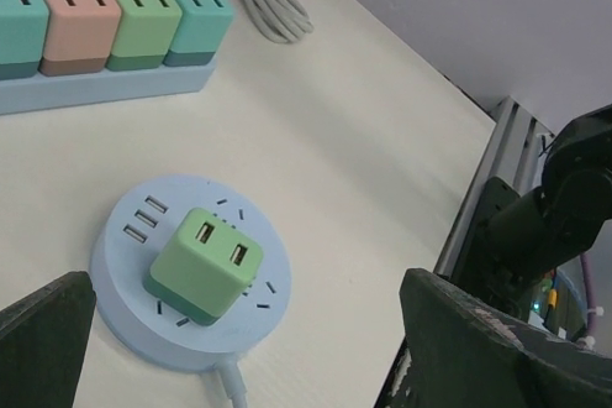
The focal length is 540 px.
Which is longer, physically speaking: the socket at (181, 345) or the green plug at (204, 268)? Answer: socket
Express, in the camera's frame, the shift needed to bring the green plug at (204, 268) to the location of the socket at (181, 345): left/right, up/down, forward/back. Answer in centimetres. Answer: left by 1.3 / down by 3.9 / forward by 2.1
